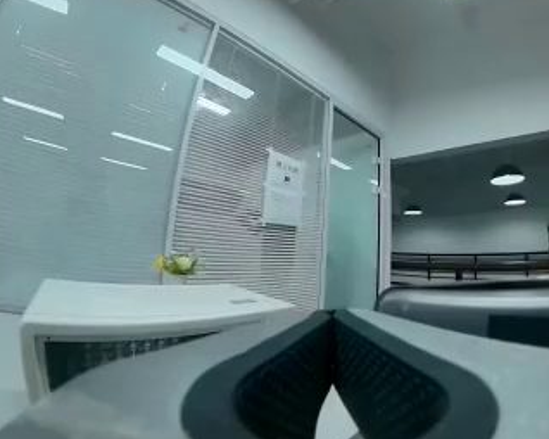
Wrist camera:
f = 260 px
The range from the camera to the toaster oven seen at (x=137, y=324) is 0.3 m.
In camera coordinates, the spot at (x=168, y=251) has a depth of 1.2 m.
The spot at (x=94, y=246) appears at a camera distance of 1.0 m.
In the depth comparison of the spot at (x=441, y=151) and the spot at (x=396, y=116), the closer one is the spot at (x=441, y=151).
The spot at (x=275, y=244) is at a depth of 1.6 m.
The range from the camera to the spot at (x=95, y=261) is 1.0 m.
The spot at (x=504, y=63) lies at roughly 1.6 m from the camera.
